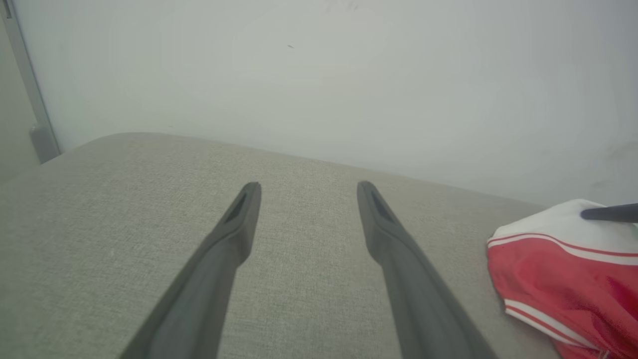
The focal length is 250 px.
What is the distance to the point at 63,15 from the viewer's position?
47.9cm

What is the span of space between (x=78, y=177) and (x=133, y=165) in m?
0.060

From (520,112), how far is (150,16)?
0.820m

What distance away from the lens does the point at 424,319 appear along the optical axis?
0.054 m

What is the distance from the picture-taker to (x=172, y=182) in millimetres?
303

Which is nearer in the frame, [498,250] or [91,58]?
[498,250]

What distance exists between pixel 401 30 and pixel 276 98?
0.952 feet

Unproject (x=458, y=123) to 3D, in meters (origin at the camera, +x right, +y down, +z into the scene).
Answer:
(0.326, -0.113, 0.555)

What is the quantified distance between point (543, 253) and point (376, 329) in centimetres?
19.0

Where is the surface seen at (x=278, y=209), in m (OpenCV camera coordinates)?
(-0.045, 0.044, 0.290)

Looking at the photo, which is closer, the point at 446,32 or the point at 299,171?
the point at 299,171

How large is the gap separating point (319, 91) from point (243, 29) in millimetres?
195

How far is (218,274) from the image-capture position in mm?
66

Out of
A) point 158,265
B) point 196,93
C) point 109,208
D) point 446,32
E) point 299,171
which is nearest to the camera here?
point 158,265

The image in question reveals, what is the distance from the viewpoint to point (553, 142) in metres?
0.563

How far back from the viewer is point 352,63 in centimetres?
50.4

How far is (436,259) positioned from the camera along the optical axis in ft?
0.868

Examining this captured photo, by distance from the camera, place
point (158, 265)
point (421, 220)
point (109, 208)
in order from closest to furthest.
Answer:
point (158, 265), point (109, 208), point (421, 220)

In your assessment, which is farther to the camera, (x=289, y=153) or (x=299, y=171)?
(x=289, y=153)

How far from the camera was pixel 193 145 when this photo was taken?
0.411 meters

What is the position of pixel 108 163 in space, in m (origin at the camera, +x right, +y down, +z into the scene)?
(-0.281, -0.013, 0.323)

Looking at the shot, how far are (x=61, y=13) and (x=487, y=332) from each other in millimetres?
881

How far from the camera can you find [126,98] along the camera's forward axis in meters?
0.565
